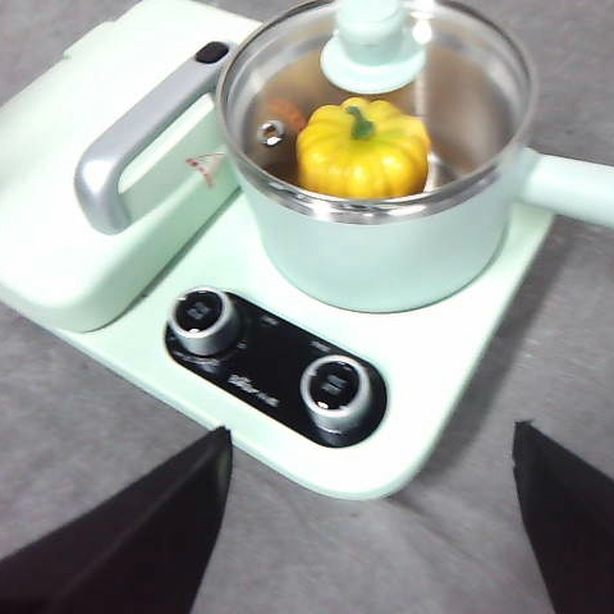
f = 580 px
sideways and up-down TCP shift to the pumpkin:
Left 0.4 cm, then up 3.8 cm
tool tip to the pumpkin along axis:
22.7 cm
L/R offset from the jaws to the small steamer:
Right 0.7 cm
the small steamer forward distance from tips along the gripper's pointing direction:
16.1 cm
